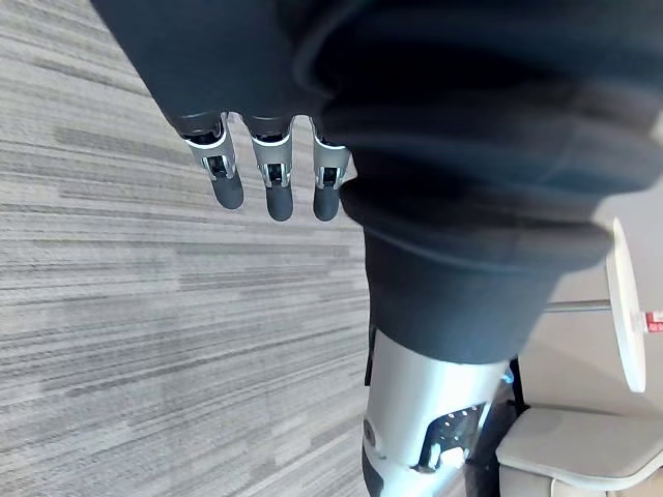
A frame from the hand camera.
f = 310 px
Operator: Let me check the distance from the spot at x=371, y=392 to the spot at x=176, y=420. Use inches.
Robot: 22.1 in.
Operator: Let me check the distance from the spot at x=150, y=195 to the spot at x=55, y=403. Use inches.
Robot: 12.7 in.
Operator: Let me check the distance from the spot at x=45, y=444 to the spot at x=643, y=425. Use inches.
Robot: 63.9 in.
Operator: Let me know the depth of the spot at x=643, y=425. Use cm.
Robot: 107.4 cm.
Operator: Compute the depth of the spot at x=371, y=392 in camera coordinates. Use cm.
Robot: 8.8 cm.
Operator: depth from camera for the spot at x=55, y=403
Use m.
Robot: 0.414 m.
